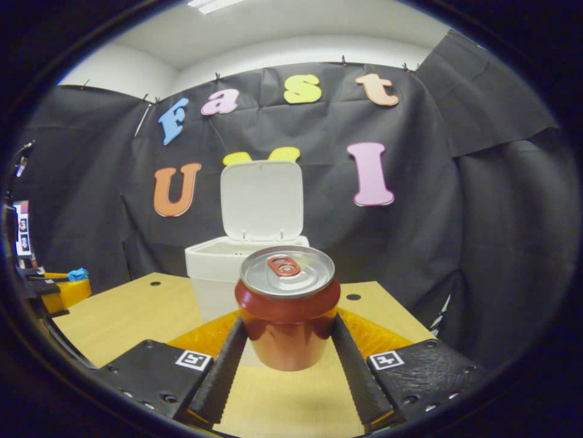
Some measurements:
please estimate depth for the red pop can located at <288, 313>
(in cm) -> 8.9 centimetres.
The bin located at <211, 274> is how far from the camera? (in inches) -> 10.1 inches.
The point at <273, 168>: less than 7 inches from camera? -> No.
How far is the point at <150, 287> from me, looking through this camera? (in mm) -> 637 millimetres.
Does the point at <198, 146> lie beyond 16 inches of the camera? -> Yes.
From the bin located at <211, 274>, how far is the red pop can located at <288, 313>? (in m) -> 0.208 metres.
